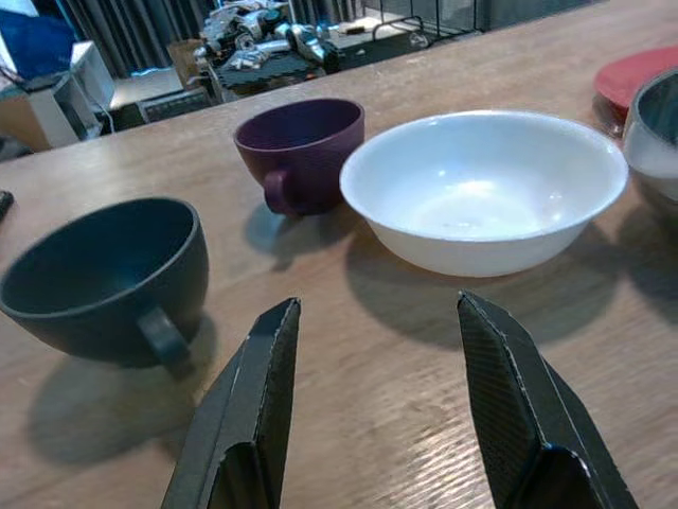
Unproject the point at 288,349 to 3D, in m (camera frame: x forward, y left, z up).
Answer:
(0.091, 0.012, -0.020)

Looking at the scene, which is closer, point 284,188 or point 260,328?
point 260,328

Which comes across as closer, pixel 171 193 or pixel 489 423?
pixel 489 423

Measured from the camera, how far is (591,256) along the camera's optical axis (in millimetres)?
243

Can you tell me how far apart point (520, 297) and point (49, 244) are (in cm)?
25.6

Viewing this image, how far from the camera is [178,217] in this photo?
24.7 centimetres

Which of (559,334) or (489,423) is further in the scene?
(559,334)

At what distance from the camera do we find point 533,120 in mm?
288

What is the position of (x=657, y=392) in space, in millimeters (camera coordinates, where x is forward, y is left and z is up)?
(173, -126, -56)

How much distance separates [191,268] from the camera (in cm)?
20.6

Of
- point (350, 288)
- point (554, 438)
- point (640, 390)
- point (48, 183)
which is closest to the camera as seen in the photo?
point (554, 438)

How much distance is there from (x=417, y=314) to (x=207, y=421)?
0.566 feet

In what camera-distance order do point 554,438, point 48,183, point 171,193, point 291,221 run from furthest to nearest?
point 48,183 → point 171,193 → point 291,221 → point 554,438

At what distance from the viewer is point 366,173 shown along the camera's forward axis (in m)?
0.283

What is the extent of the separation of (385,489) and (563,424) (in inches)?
4.51

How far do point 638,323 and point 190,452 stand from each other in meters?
0.211

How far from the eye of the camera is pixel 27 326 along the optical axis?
0.182 meters

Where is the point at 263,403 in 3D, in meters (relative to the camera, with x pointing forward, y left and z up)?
(0.070, 0.013, -0.024)

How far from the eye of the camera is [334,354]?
0.217 m

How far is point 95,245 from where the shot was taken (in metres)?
0.252

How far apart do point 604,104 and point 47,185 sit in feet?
1.919

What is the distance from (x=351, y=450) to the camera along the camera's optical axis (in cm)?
17.6

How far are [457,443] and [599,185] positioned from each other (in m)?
0.157
